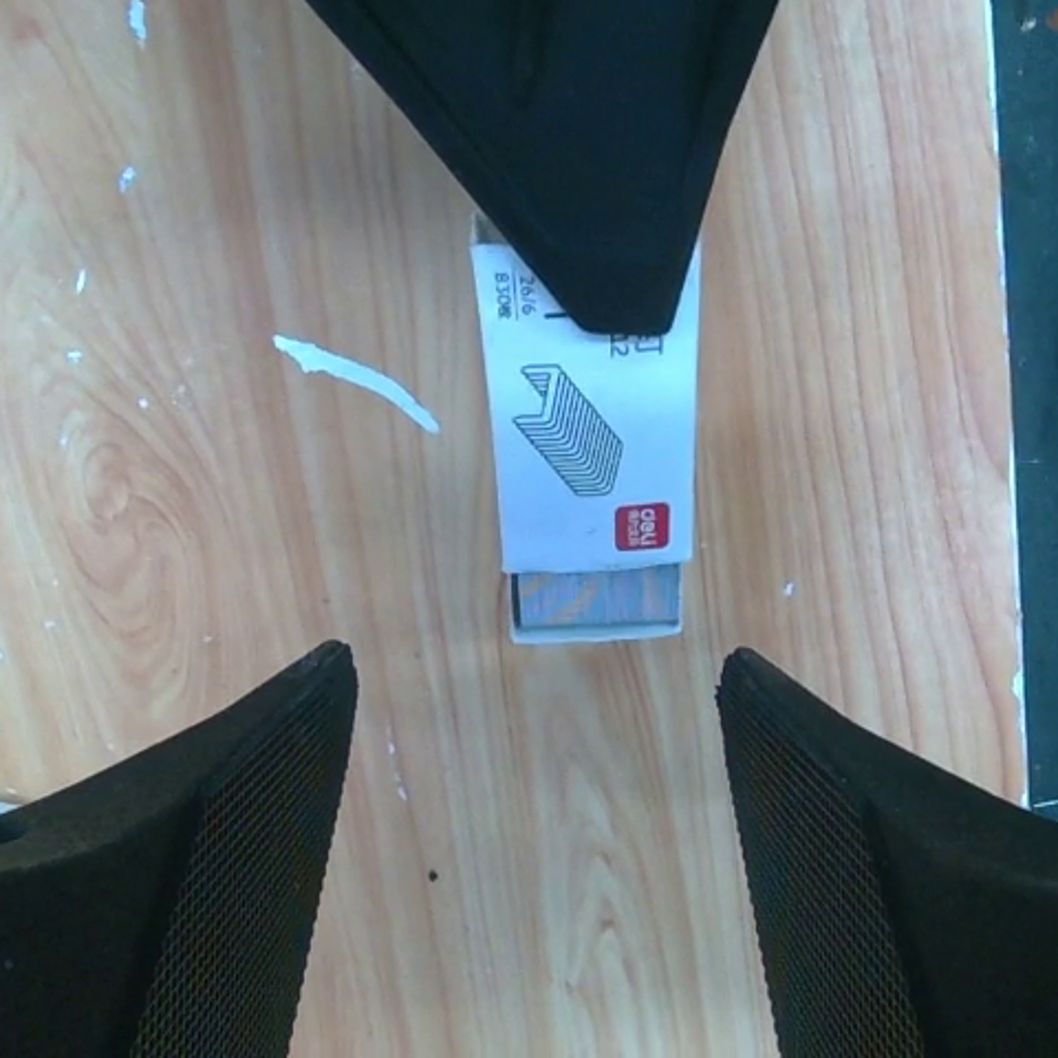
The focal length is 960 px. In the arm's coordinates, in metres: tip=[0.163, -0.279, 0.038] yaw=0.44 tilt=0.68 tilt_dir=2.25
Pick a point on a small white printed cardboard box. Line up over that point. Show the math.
Small white printed cardboard box: at (589, 391)
Going straight down, the gripper lands at: (566, 606)
Offset right in the image ~ 0.010 m
Offset up in the image ~ 0.042 m
Image right, in the arm's axes = (cos(yaw), sin(yaw)) = (cos(0.44), sin(0.44)) = (0.905, 0.426)
Image up, in the arm's axes = (-sin(yaw), cos(yaw)) = (-0.426, 0.905)
Move = offset right * image right + offset up * image up = 0.010 * (0.905, 0.426) + 0.042 * (-0.426, 0.905) = (-0.009, 0.042) m
New position = tip + move = (0.163, -0.279) + (-0.009, 0.042) = (0.154, -0.237) m
Length of the move = sqrt((-0.009)**2 + 0.042**2) = 0.043 m
Already lined up (within 0.02 m)? 0.043 >= 0.02, so no
